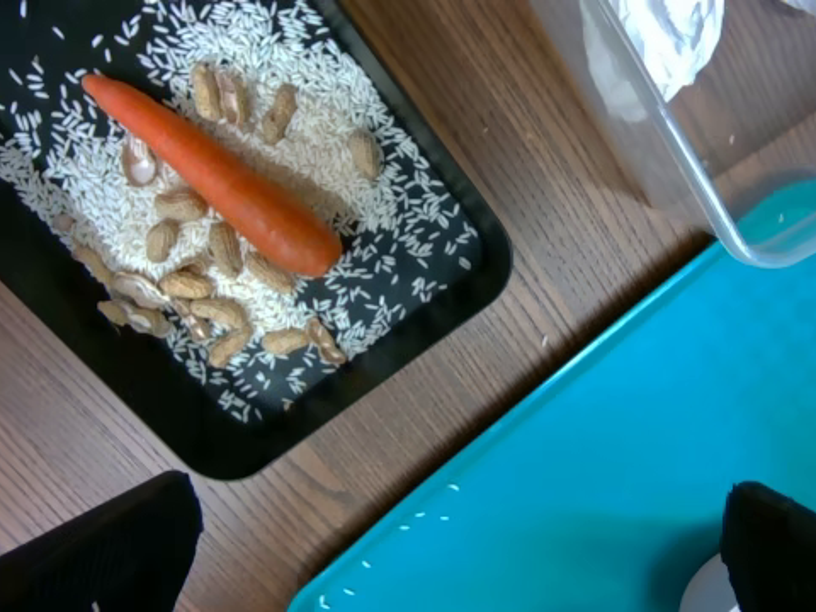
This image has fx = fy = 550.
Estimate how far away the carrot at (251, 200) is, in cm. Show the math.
True size: about 12.4 cm
Opposite edges: (120, 82), (327, 268)
Size in the image = sqrt((327 - 120)^2 + (268 - 82)^2) = 278 px
Depth = focal length * true size / size in the image = 550 * 12.4 / 278 = 24.5 cm
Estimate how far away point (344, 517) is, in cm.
32.0
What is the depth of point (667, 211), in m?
0.286
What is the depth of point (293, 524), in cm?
31.9
